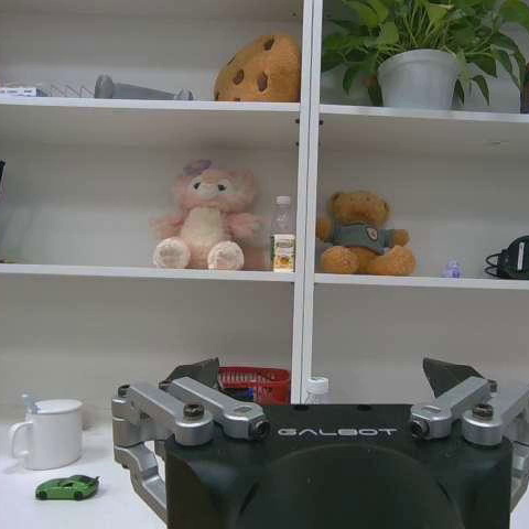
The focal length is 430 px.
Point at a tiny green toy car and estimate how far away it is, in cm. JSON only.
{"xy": [67, 485], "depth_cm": 62.1}
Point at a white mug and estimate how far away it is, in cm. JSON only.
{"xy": [51, 433], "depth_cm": 71.2}
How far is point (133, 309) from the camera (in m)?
1.085
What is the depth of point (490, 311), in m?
1.103
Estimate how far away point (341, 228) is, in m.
1.003
